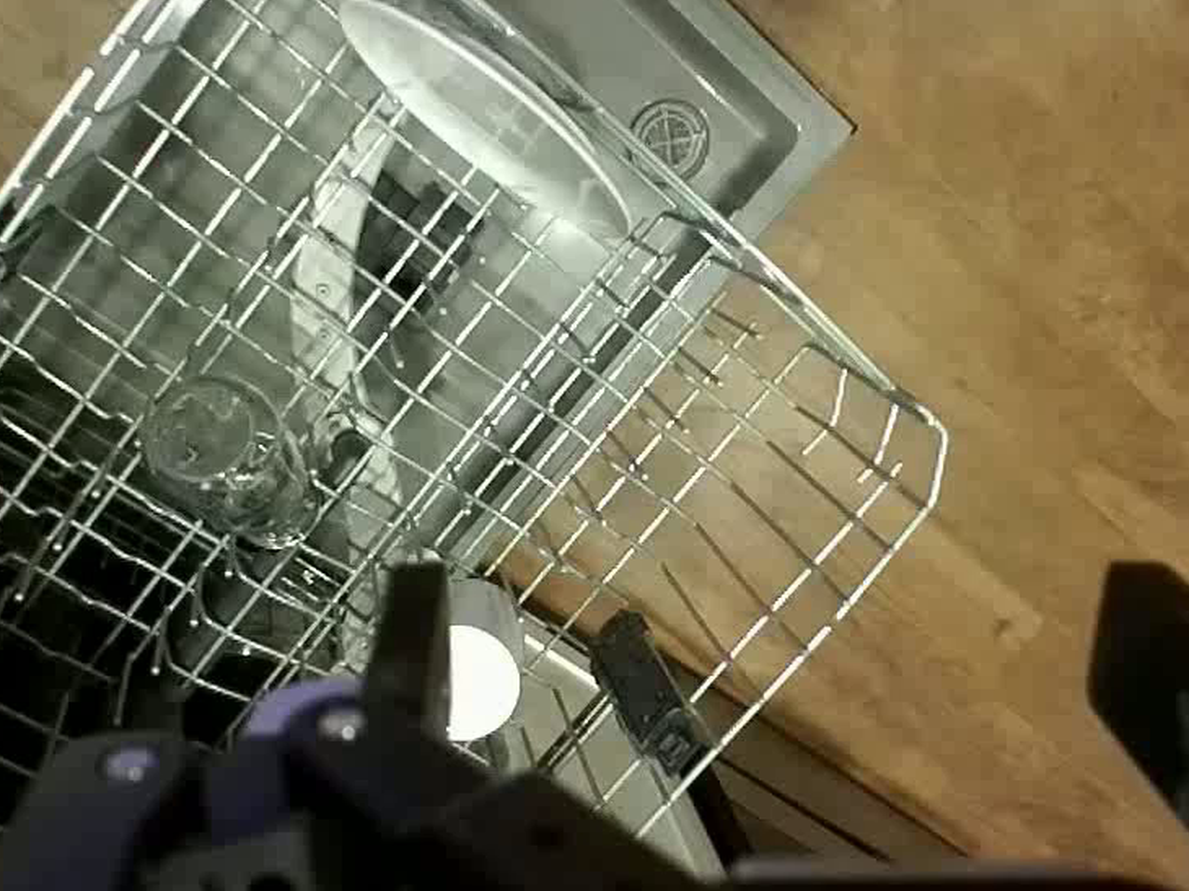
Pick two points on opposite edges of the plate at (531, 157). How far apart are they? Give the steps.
True size ≈ 18.8 cm
Edge pixels: (350, 0), (630, 229)
Size in the image = sqrt((630 - 350)^2 + (229 - 0)^2) = 362 px
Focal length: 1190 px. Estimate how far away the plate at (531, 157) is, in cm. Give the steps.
Depth = focal length * true size / size in the image = 1190 * 18.8 / 362 = 61.8 cm
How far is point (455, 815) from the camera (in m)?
0.094
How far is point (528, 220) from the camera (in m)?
0.807
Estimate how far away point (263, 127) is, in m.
0.751
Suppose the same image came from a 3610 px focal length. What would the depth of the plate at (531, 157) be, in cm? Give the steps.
Depth = focal length * true size / size in the image = 3610 * 18.8 / 362 = 187.5 cm
